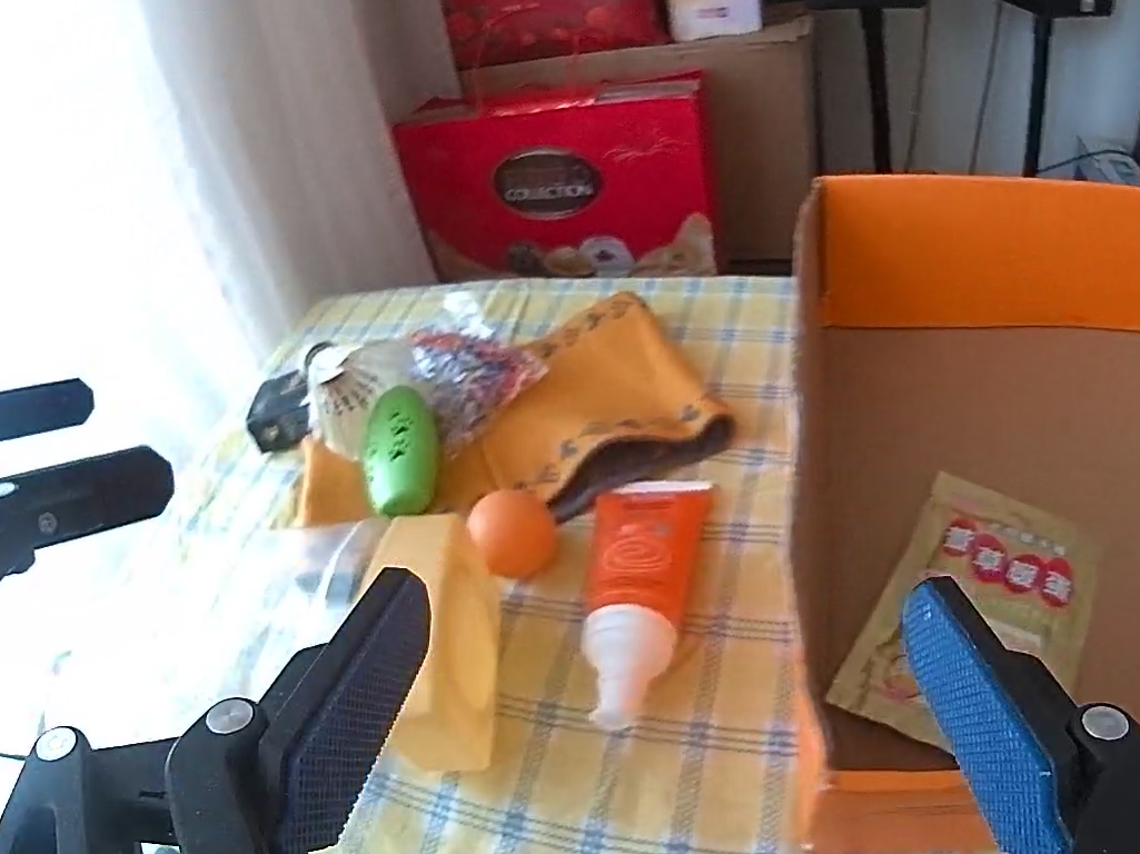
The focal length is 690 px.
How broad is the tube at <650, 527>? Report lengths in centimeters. The physical width of the tube at <650, 527> comes out to 3.7 centimeters.
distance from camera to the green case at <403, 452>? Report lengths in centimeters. From where the picture was taken, the green case at <403, 452> is about 30.8 centimeters away.
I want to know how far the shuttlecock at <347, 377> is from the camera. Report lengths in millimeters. The shuttlecock at <347, 377> has a depth from the camera of 325 millimeters.
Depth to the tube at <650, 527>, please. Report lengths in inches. Relative to the camera, the tube at <650, 527> sits at a depth of 10.8 inches.
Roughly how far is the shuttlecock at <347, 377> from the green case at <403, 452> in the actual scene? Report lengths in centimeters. The distance from the shuttlecock at <347, 377> to the green case at <403, 452> is 5.5 centimeters.
